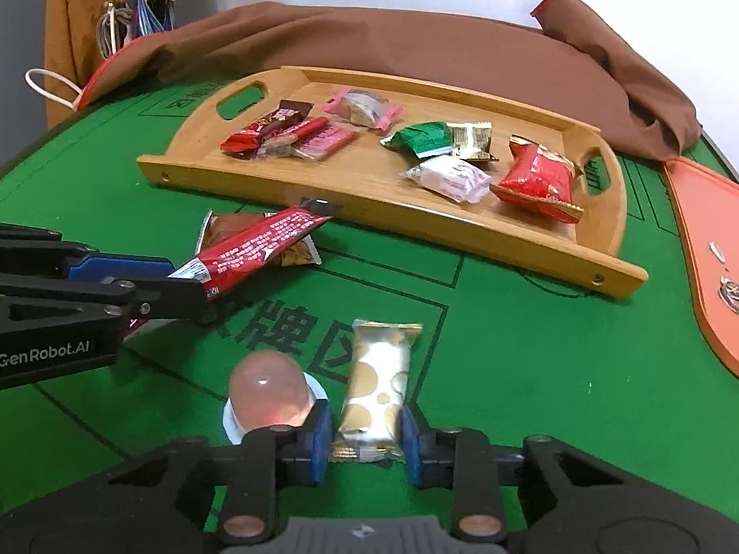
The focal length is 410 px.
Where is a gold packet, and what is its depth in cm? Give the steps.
Location: (370, 435)
Endpoints: (346, 388), (404, 396)
Span in the image = sqrt((404 - 346)^2 + (396 - 388)^2) = 59 px
True span: about 2.2 cm
Distance = focal length * true span / span in the image = 410 * 2.2 / 59 = 15.3 cm
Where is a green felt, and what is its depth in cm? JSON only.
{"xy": [518, 355], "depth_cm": 19.9}
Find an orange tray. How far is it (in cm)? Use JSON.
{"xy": [689, 180], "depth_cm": 35.2}
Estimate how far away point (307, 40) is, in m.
0.427
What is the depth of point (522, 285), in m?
0.232
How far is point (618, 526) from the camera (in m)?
0.049
